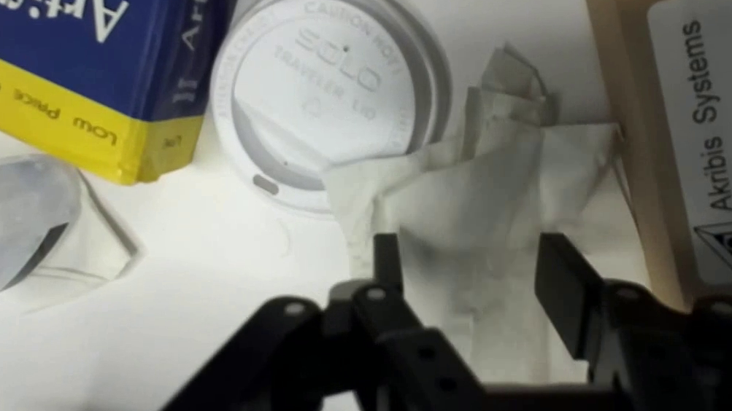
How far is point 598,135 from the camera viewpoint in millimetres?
169

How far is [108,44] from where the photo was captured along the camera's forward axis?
0.563ft

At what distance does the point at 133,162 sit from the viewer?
18.0 centimetres

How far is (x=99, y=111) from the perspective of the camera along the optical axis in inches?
6.97

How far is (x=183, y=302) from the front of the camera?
241 millimetres

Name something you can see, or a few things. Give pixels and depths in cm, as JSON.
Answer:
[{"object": "tissue", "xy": [467, 200], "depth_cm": 17.9}, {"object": "white cup lid", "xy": [321, 82], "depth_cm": 18.8}]

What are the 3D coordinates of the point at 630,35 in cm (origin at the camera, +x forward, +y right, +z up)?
(13.8, 6.8, 4.4)

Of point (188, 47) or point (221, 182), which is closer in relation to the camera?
point (188, 47)

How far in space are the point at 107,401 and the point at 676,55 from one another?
0.279 meters

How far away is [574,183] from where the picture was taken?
176mm

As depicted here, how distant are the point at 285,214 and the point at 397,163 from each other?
58mm

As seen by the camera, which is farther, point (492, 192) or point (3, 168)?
point (3, 168)

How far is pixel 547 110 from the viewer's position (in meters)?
0.184

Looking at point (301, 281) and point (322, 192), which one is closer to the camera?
point (322, 192)

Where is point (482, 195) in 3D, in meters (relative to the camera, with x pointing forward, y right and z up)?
(0.179, 0.039, 0.003)

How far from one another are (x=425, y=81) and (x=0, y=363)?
0.850ft

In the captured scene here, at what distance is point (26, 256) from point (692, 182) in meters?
0.238

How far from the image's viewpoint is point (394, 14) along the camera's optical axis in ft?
0.608
